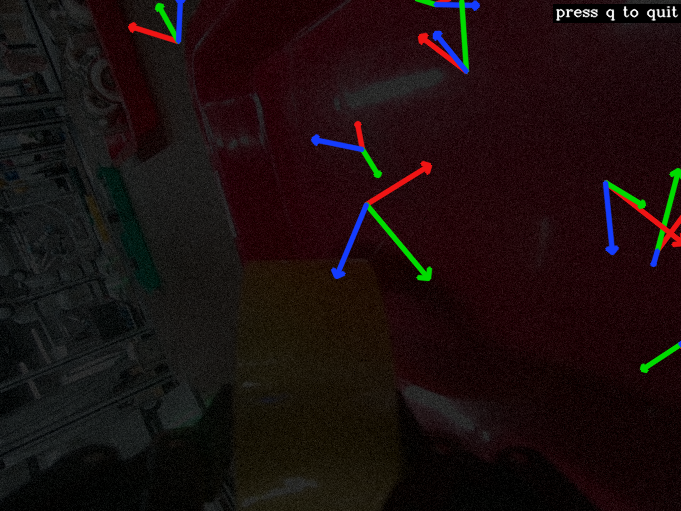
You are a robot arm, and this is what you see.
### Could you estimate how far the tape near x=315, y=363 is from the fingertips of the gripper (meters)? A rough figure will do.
0.05m

